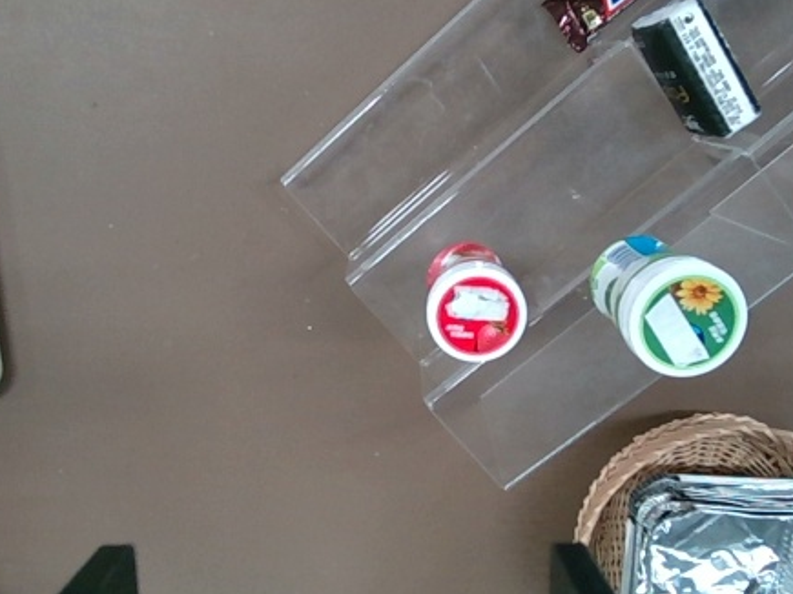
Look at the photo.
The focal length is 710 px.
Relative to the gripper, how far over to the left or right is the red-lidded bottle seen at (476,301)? 5.5 centimetres right
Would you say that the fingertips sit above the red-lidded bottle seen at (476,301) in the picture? no
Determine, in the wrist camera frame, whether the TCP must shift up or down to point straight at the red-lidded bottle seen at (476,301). up
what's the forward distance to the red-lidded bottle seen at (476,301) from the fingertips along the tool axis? 23.2 centimetres
